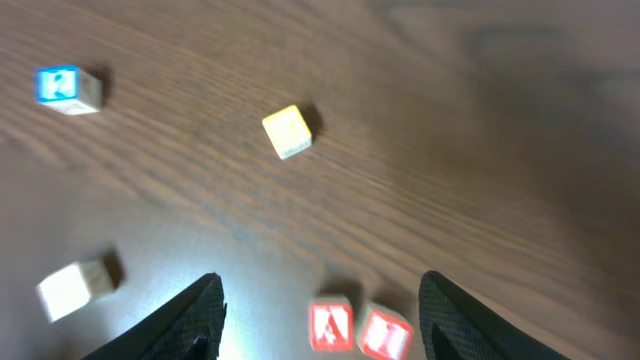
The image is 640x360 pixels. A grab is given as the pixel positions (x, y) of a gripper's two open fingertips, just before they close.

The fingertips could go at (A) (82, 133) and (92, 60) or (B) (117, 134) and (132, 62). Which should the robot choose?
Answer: A

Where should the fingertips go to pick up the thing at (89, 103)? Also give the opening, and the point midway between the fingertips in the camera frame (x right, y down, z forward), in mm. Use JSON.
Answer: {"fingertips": [[69, 127], [85, 65]], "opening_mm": 57, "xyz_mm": [-209, -72, 280]}

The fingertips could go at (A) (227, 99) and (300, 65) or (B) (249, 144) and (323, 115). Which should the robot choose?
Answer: B

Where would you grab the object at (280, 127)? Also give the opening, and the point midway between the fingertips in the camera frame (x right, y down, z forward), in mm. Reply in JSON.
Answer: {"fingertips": [[261, 150], [317, 124]], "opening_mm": 52, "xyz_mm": [-23, -35, 275]}

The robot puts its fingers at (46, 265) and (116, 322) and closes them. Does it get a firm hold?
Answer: Yes

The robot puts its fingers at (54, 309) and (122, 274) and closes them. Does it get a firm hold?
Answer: Yes

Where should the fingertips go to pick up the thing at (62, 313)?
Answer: [[45, 314], [126, 259]]

